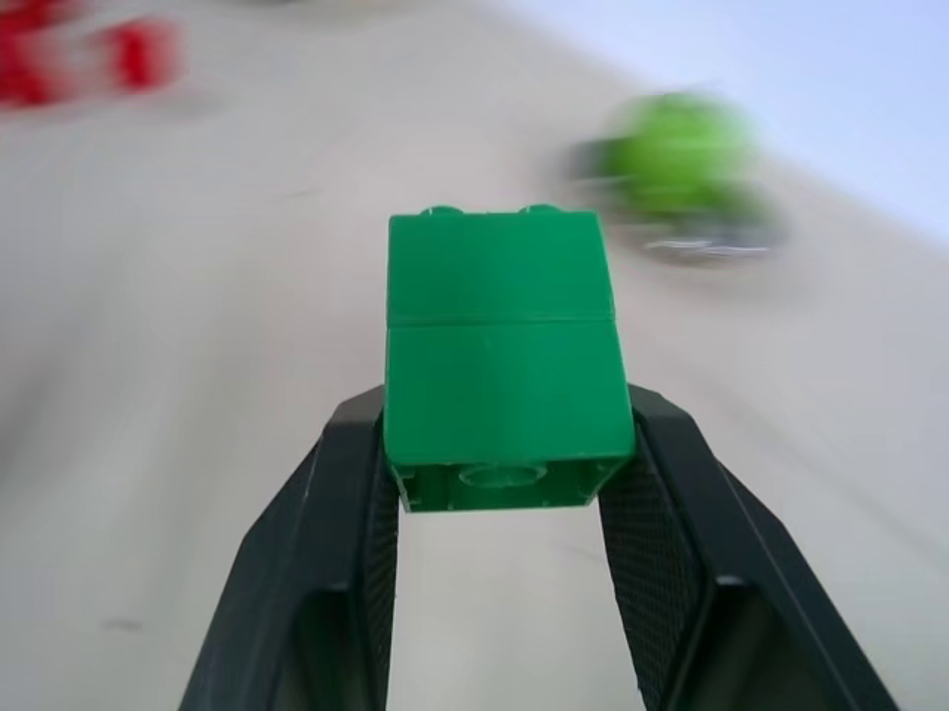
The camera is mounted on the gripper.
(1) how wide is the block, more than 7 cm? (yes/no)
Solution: no
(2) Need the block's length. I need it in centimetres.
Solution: roughly 4.5 cm
